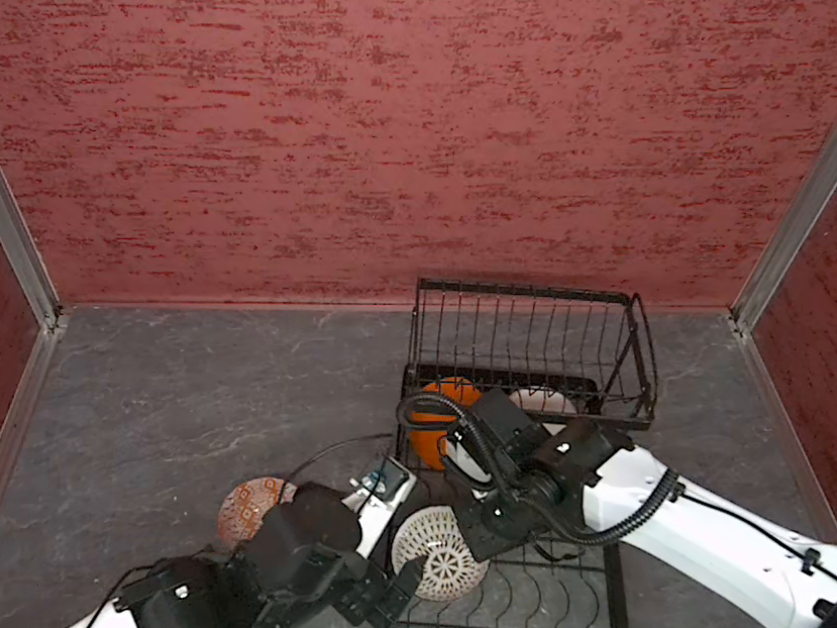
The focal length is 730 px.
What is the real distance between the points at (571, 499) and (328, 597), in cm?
21.2
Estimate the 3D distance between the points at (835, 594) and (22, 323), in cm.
117.6
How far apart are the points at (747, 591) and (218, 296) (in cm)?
96.8
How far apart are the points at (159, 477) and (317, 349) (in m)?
0.324
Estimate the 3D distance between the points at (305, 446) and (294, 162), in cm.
41.0
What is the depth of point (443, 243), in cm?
116.1
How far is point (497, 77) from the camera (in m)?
0.946
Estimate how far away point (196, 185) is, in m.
1.084
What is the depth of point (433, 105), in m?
0.978
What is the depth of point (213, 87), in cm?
96.0
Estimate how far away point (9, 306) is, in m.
1.163
